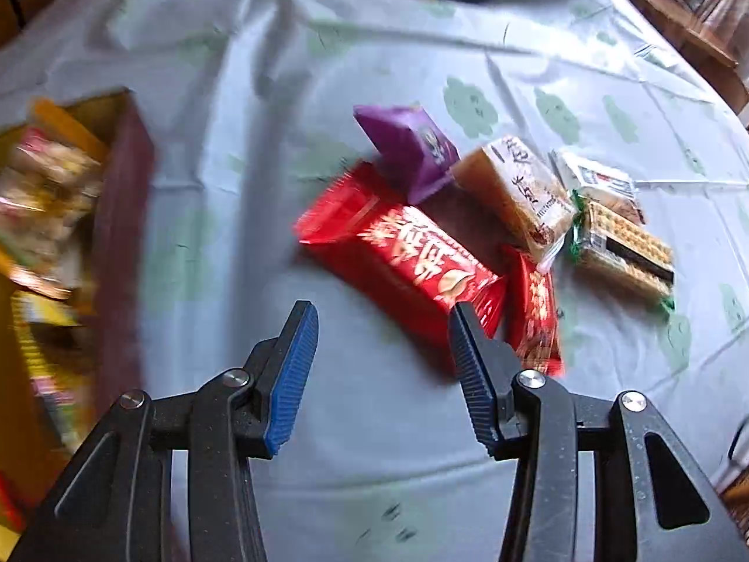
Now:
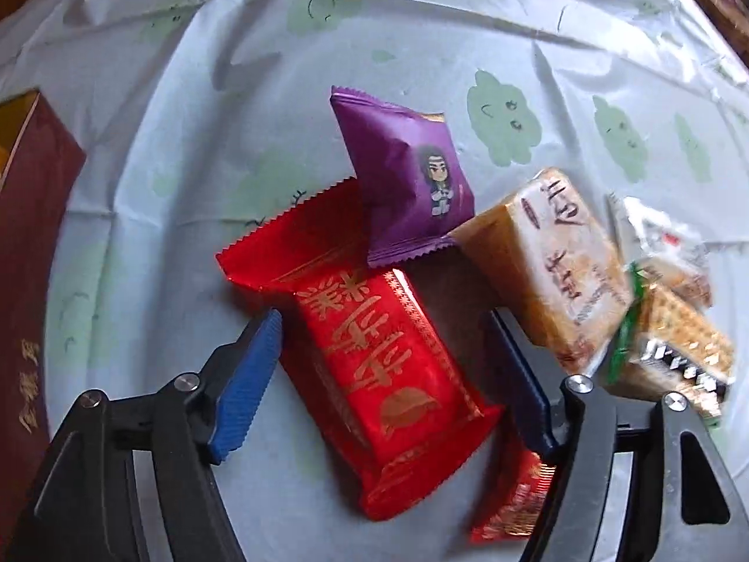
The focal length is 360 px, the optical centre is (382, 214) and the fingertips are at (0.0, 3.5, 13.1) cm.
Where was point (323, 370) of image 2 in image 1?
[391, 275]
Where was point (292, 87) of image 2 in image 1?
[324, 93]
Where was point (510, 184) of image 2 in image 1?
[481, 147]
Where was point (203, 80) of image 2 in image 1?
[250, 91]
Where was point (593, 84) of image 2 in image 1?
[534, 80]
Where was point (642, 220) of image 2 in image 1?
[578, 165]
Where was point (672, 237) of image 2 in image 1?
[603, 175]
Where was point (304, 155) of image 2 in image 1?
[344, 136]
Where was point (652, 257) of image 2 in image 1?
[588, 187]
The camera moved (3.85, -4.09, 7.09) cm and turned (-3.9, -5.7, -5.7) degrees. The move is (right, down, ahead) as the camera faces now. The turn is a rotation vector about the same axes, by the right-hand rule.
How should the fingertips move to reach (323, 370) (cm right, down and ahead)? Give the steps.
Match in image 1: (391, 275)
Lens distortion: too large to triangulate
Depth by eye: about 10.7 cm
Right of the camera: about -1.9 cm
Down from the camera: about 5.0 cm
Offset = (right, down, depth) - fingertips = (-1.9, 5.0, 10.7) - (0.0, 3.5, 13.1) = (-1.9, 1.5, -2.4) cm
Is that point where the fingertips would close? maybe
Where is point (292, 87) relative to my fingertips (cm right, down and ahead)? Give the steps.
Match in image 1: (324, 93)
Lens distortion: small
With the camera's turn undone = (324, 93) rotated by (3.9, 5.7, 5.7) degrees = (373, 63)
Disparity in x = 373 - 292 = 81 px
Pixels from centre = 373 - 382 = -9 px
Depth = (focal length * move right - pixels from centre * move ahead) / disparity = (360 * 3.85 - (-9) * 7.09) / 81 = (1386 - (-63.81)) / 81 = 1449.81 / 81 = 17.9 cm
Right of the camera: about -4.8 cm
Down from the camera: about -6.8 cm
Offset = (right, down, depth) - fingertips = (-4.8, -6.8, 17.9) - (0.0, 3.5, 13.1) = (-4.8, -10.3, 4.8) cm
Is that point where the fingertips would close? no
